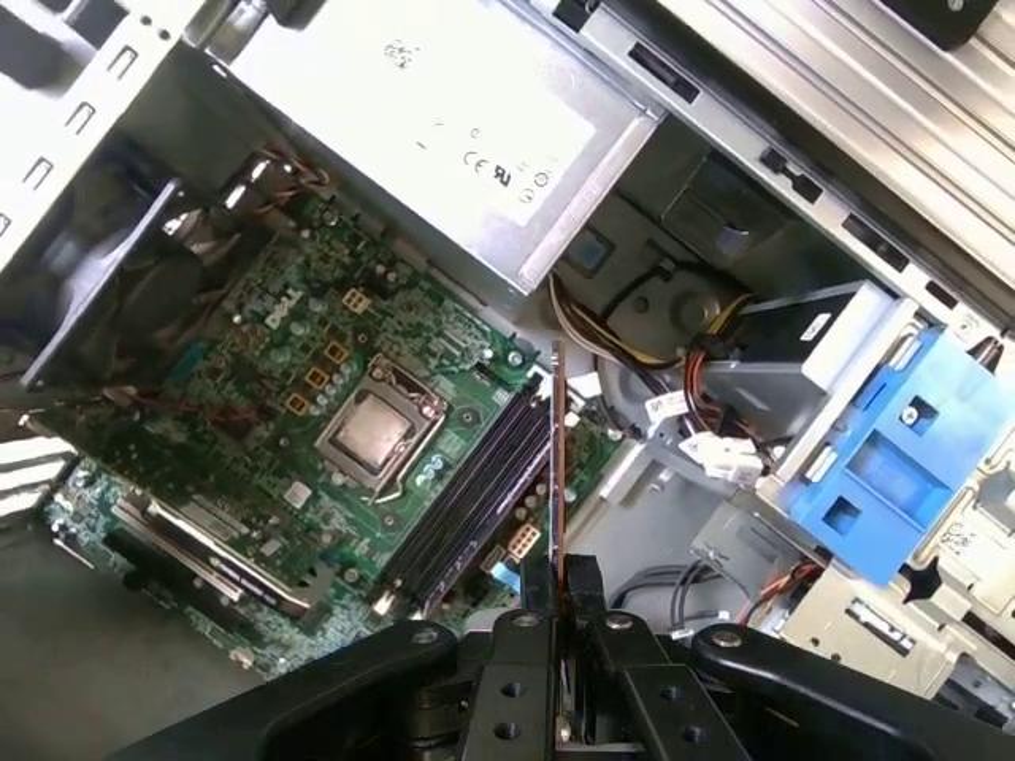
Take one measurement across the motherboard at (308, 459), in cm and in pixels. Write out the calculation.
Actual span ~ 24.2 cm
Edge pixels: (192, 619), (438, 281)
Span in pixels = sqrt((438 - 192)**2 + (619 - 281)**2) = 418 px
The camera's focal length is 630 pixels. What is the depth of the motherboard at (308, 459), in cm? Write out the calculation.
Distance = focal length * actual span / span in pixels = 630 * 24.2 / 418 = 36.5 cm
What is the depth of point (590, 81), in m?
0.215
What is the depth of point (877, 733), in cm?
8.3
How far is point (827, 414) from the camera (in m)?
0.214
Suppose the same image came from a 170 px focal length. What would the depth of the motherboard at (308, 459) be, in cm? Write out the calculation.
Distance = focal length * actual span / span in pixels = 170 * 24.2 / 418 = 9.8 cm
